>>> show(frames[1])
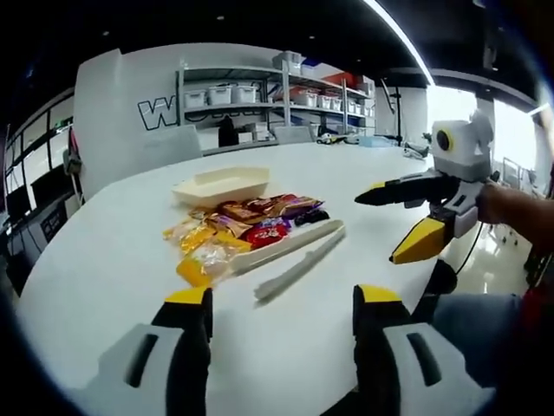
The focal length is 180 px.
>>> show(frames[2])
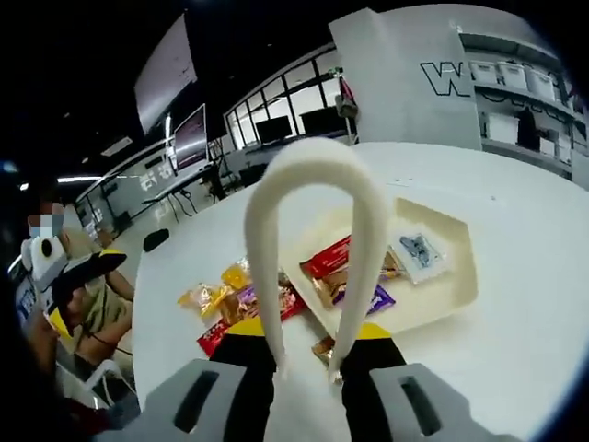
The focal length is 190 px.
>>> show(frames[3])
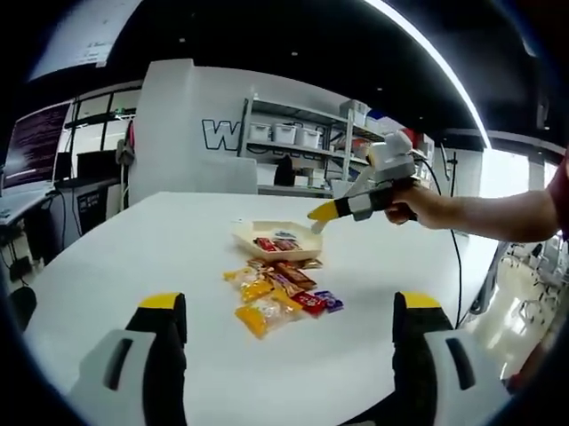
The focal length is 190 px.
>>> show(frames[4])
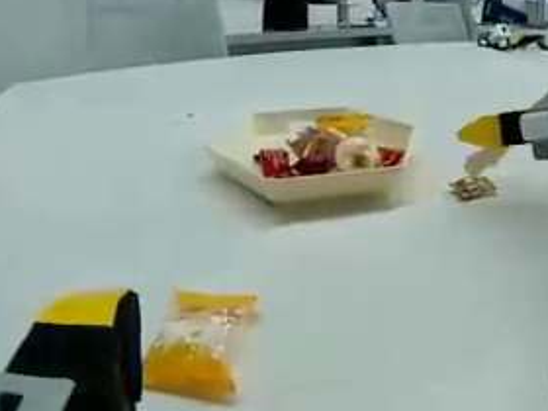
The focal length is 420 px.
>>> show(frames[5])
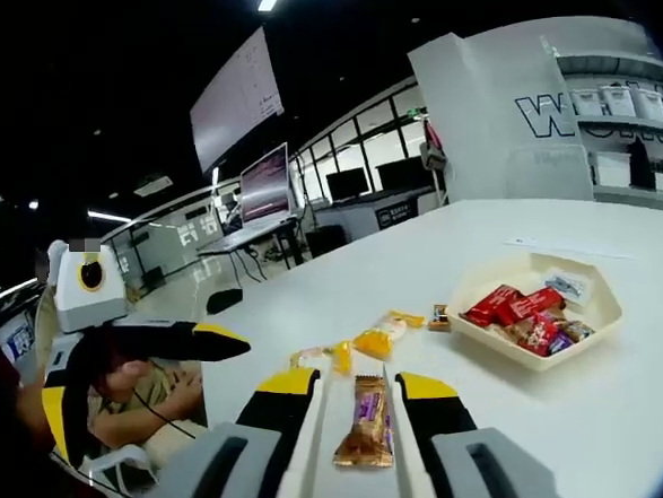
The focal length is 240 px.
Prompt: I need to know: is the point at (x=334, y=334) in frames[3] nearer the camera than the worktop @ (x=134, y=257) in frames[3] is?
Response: yes

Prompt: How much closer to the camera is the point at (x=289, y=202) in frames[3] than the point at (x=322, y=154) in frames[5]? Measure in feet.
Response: 13.3 ft

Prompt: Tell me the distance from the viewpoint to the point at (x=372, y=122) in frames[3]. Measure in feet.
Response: 9.3 ft

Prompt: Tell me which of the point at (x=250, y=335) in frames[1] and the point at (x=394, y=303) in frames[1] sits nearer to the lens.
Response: the point at (x=394, y=303) in frames[1]

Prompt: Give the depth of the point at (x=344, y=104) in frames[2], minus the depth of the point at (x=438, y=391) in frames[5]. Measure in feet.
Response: 6.7 ft

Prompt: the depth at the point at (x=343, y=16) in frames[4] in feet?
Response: 8.4 ft

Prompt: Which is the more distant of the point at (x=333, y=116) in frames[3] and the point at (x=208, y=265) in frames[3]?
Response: the point at (x=333, y=116) in frames[3]

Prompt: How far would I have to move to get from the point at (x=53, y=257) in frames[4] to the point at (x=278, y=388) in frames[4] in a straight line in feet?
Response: 0.7 ft

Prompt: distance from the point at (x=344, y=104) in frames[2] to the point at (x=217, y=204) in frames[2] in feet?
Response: 7.7 ft

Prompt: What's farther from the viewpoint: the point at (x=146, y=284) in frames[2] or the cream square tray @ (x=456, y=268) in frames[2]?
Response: the point at (x=146, y=284) in frames[2]

